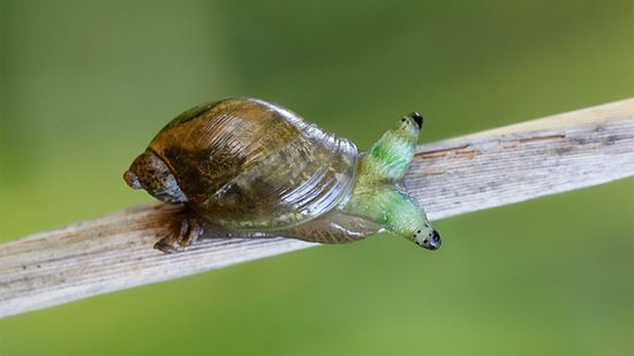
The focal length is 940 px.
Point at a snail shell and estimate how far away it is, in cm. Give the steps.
Position in the image: (256, 165)
Endpoints: (150, 144), (353, 181)
Span in the image = √((353 − 150)² + (181 − 144)²) = 206 px
True span ≈ 1.2 cm
Distance from the camera = focal length × true span / span in the image = 940 × 1.2 / 206 = 5.5 cm
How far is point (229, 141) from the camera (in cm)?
5.6
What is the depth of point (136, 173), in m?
0.058
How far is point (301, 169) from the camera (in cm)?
5.7
